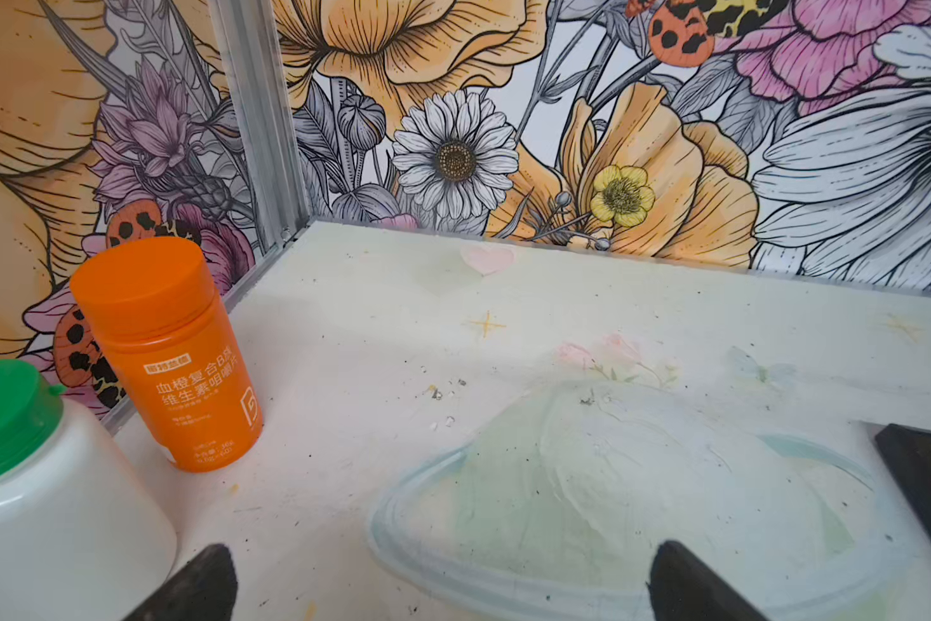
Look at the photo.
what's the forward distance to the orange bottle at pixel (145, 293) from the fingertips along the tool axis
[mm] 99 millimeters
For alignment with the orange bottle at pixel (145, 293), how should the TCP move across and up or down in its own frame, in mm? 118 millimeters left and 21 millimeters up
